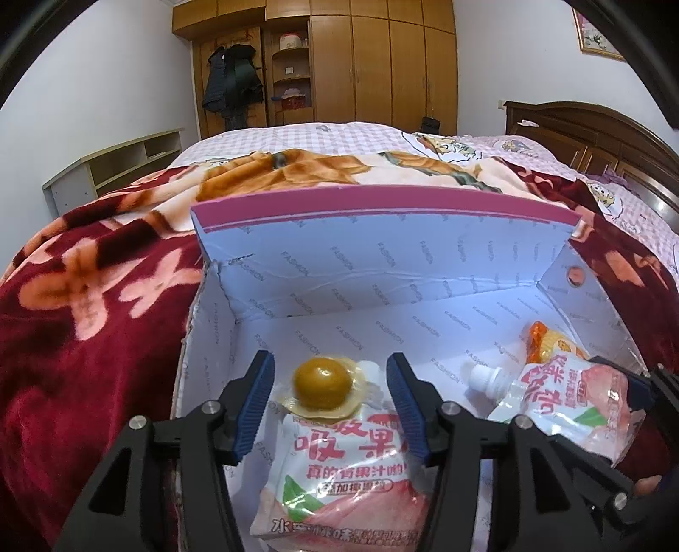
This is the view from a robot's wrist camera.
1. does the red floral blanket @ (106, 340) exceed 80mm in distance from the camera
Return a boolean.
true
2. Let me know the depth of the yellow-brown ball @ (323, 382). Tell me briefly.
I'd say 113mm.
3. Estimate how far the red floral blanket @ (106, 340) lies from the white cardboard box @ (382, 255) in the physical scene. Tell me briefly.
The distance is about 213mm.
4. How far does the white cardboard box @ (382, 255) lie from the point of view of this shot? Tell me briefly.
151mm or so.
